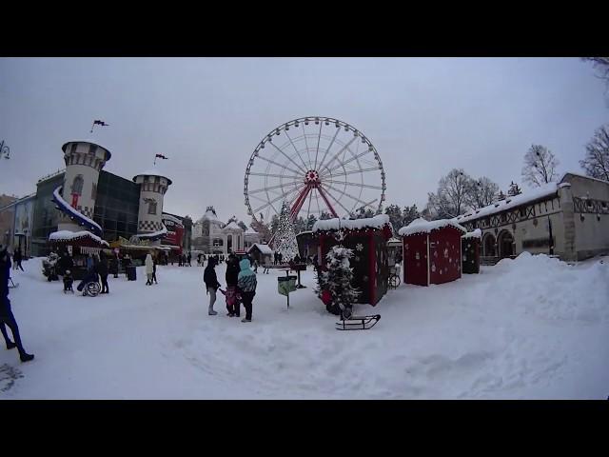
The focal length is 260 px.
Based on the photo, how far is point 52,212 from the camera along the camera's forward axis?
6.25m

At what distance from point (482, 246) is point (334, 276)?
59.3 feet

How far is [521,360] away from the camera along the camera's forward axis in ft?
13.5

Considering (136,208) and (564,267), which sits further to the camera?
(136,208)

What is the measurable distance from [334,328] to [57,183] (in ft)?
24.1

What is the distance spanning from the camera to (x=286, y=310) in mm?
7367

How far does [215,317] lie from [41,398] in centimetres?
362

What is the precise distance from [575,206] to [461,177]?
59.8 ft

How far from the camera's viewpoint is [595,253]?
307 inches

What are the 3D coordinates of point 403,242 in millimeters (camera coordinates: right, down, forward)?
(4392, 609, 11445)

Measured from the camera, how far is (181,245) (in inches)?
1182

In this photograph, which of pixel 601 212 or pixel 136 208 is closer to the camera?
pixel 601 212

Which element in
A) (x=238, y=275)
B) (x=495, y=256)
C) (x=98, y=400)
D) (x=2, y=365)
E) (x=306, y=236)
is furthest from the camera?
(x=306, y=236)

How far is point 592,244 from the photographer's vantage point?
27.0 ft

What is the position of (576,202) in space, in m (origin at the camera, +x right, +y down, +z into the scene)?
(9.23, -0.89, 8.80)

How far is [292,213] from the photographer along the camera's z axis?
65.4 feet

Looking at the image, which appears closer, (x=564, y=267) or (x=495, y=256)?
(x=564, y=267)

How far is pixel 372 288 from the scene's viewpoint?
754 cm

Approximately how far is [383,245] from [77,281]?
34.8 ft

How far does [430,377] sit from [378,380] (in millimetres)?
821

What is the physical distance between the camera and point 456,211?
29641mm

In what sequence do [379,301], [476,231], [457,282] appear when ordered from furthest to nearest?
[476,231]
[457,282]
[379,301]

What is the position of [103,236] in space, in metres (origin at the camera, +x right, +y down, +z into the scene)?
(-6.22, 0.25, 8.01)
